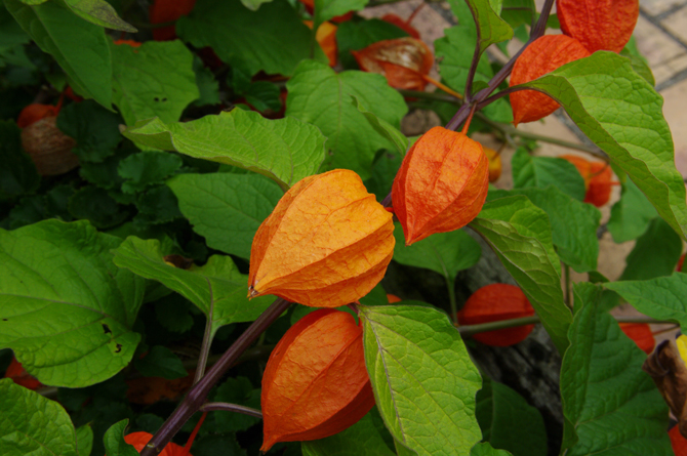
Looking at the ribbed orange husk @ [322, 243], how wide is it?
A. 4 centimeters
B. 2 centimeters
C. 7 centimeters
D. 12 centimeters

A.

